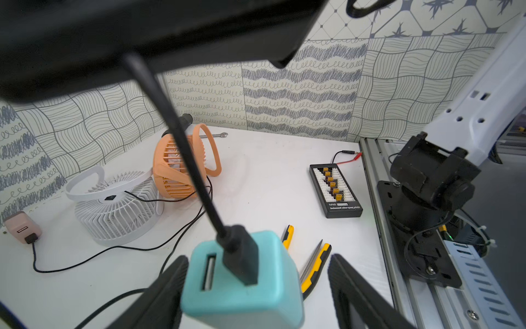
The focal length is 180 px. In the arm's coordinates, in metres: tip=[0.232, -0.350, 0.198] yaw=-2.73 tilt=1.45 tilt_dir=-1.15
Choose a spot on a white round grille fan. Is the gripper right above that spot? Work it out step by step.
White round grille fan: at (114, 207)
Spot straight below the gripper: (259, 264)
Offset right in the picture ≈ -0.263 m
Offset up in the picture ≈ 0.174 m
Picture right, in the arm's axes = (cos(yaw), sin(yaw)) = (cos(-2.73), sin(-2.73)) = (-0.916, -0.400)
Picture up, in the arm's axes = (-sin(yaw), cos(yaw)) = (0.400, -0.916)
Move = offset right × picture right + offset up × picture up = -0.263 × (-0.916, -0.400) + 0.174 × (0.400, -0.916) = (0.311, -0.054) m
Target = tip + move = (0.232, -0.350) + (0.311, -0.054) = (0.543, -0.404) m
Length of the move = √(0.311² + (-0.054)²) = 0.316 m
Lined up (within 0.02 m)? 0.316 ≥ 0.02, so no
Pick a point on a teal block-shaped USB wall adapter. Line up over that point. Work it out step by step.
Teal block-shaped USB wall adapter: at (268, 299)
Spot straight below the gripper: (259, 264)
Offset right in the picture ≈ 0.004 m
Offset up in the picture ≈ -0.023 m
Picture right, in the arm's axes = (cos(yaw), sin(yaw)) = (cos(-2.73), sin(-2.73)) = (-0.916, -0.400)
Picture up, in the arm's axes = (-sin(yaw), cos(yaw)) = (0.400, -0.916)
Move = offset right × picture right + offset up × picture up = 0.004 × (-0.916, -0.400) + (-0.023) × (0.400, -0.916) = (-0.013, 0.019) m
Target = tip + move = (0.232, -0.350) + (-0.013, 0.019) = (0.219, -0.331) m
Length of the move = √((-0.013)² + 0.019²) = 0.023 m
Lined up to begin with (within 0.02 m)? 0.023 ≥ 0.02, so no
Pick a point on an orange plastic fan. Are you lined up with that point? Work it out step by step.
Orange plastic fan: at (173, 170)
Spot straight below the gripper: (259, 264)
Offset right in the picture ≈ -0.164 m
Offset up in the picture ≈ 0.220 m
Picture right, in the arm's axes = (cos(yaw), sin(yaw)) = (cos(-2.73), sin(-2.73)) = (-0.916, -0.400)
Picture up, in the arm's axes = (-sin(yaw), cos(yaw)) = (0.400, -0.916)
Move = offset right × picture right + offset up × picture up = -0.164 × (-0.916, -0.400) + 0.220 × (0.400, -0.916) = (0.238, -0.136) m
Target = tip + move = (0.232, -0.350) + (0.238, -0.136) = (0.470, -0.486) m
Length of the move = √(0.238² + (-0.136)²) = 0.274 m
Lined up (within 0.02 m)? 0.274 ≥ 0.02, so no
